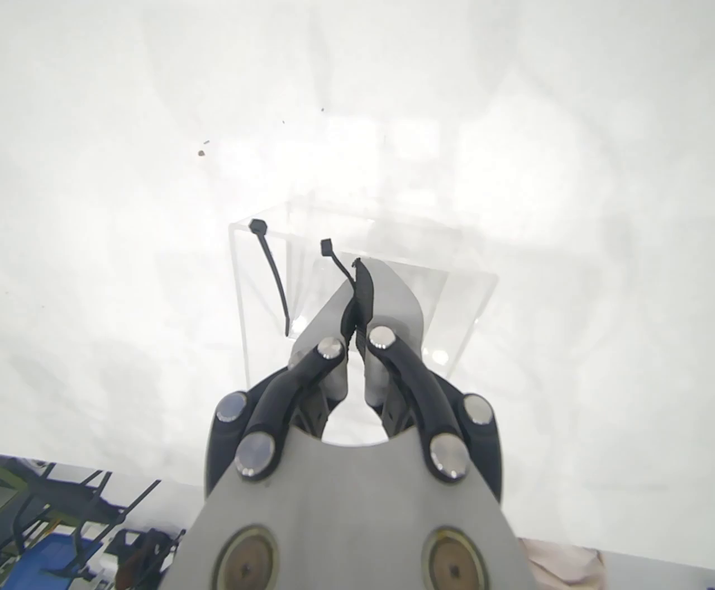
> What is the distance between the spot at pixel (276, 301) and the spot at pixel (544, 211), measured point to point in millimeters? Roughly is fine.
Around 139 millimeters, point to point.
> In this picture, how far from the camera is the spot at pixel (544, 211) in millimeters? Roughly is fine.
About 101 millimeters from the camera.
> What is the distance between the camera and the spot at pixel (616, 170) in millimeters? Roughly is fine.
That's 90 millimeters.
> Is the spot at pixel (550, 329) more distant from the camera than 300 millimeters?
no
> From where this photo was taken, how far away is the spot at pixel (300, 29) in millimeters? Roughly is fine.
The depth is 83 millimeters.
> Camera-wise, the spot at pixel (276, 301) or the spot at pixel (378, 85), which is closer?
That would be the spot at pixel (378, 85).
